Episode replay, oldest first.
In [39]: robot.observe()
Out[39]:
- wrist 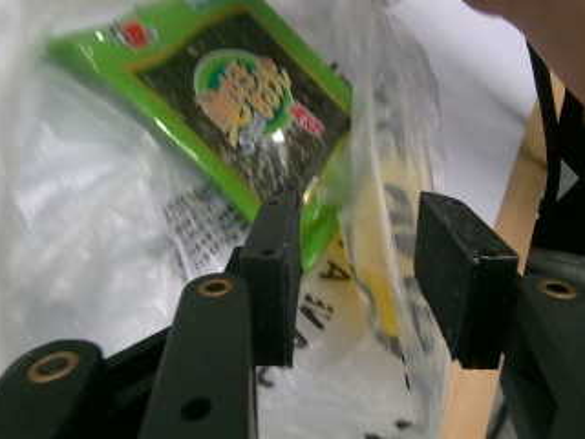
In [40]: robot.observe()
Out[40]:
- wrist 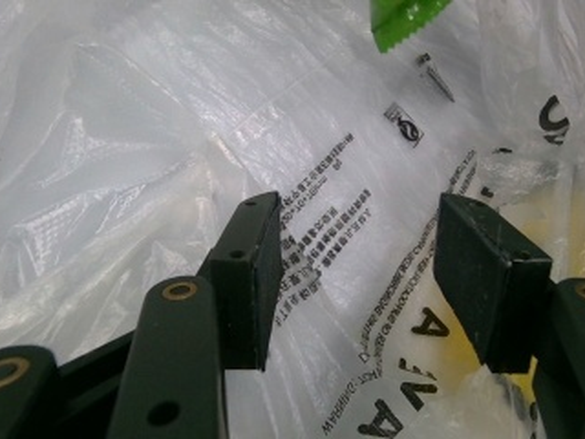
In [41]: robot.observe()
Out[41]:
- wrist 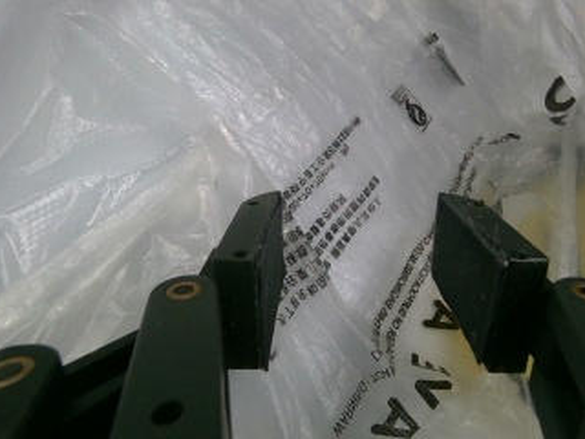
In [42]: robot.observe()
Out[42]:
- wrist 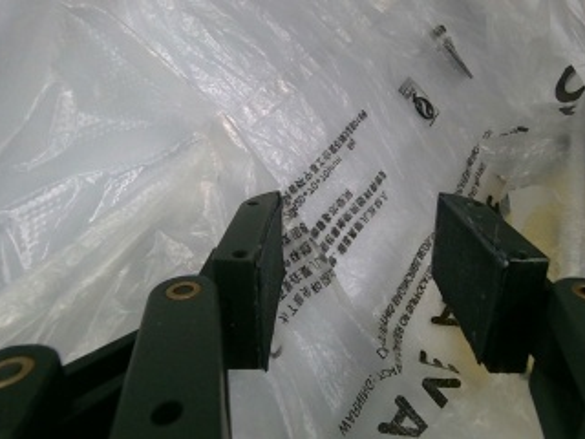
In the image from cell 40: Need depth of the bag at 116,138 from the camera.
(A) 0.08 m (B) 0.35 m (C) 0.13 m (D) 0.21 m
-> C
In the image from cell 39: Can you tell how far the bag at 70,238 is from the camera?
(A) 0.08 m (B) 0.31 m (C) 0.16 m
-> C
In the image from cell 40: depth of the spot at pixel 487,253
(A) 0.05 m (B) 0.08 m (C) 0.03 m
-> B
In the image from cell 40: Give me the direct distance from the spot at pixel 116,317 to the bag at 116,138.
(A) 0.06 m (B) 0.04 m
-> A
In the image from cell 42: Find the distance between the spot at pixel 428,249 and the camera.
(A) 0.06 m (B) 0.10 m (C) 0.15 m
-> C
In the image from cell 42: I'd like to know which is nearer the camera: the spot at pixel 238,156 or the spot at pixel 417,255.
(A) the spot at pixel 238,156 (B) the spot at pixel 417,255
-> A
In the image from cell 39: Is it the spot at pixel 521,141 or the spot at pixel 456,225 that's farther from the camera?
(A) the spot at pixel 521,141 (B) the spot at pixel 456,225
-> A
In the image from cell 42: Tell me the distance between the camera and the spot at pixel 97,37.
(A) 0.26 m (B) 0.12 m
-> B
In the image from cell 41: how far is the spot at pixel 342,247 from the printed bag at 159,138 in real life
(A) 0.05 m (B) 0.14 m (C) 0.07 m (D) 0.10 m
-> C
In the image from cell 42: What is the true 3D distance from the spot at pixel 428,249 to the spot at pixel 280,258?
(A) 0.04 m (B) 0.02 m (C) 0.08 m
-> C
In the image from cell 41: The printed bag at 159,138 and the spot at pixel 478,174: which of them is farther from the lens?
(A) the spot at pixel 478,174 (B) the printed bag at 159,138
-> A
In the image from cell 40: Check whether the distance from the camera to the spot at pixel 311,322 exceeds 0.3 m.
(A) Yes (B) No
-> B
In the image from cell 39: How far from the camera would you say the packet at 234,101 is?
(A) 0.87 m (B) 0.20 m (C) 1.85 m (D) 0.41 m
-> B
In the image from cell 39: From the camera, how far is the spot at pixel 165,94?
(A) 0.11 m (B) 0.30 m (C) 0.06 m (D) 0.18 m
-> D
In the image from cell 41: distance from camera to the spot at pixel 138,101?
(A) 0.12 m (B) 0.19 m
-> A
